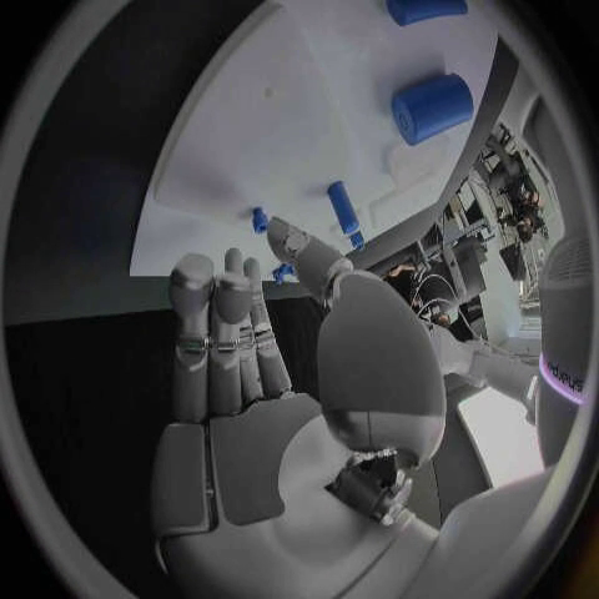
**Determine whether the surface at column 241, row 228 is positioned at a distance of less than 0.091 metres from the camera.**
no

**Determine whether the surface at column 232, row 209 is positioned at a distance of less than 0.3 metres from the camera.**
yes

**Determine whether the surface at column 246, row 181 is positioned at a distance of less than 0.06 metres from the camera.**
no

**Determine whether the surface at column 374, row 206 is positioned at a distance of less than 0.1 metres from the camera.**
no

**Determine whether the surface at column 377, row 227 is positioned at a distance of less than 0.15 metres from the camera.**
no

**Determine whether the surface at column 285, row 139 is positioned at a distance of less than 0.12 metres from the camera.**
yes

